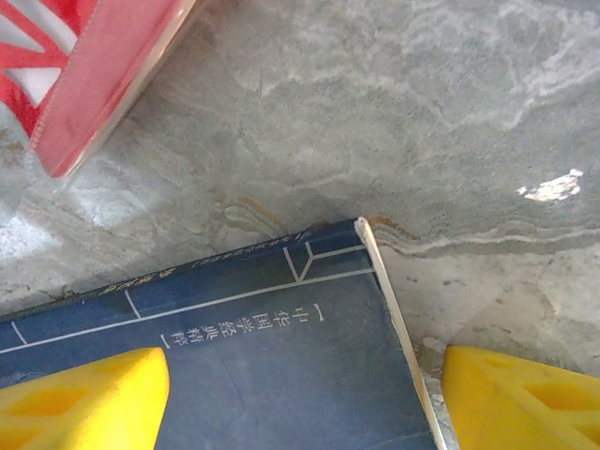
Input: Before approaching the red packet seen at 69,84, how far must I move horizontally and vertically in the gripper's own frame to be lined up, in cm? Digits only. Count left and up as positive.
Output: [5.1, 6.6]
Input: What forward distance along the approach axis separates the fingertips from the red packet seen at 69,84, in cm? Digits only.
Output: 1.5
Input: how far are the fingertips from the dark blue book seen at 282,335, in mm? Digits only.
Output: 10
